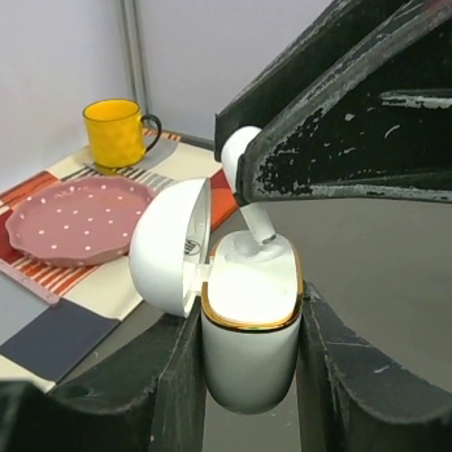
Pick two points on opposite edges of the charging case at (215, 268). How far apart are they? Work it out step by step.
Actual size ~ 5.3 cm
Opposite edges: (160, 192), (292, 376)
Size in pixels = sqrt((292 - 160)**2 + (376 - 192)**2) = 226 px
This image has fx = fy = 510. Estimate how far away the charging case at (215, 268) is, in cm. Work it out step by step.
Distance = focal length * actual size / size in pixels = 510 * 5.3 / 226 = 12.0 cm
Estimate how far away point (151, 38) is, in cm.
93.9
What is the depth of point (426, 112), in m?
0.118
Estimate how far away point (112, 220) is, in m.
0.683
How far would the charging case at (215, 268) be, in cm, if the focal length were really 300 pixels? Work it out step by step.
Distance = focal length * actual size / size in pixels = 300 * 5.3 / 226 = 7.0 cm
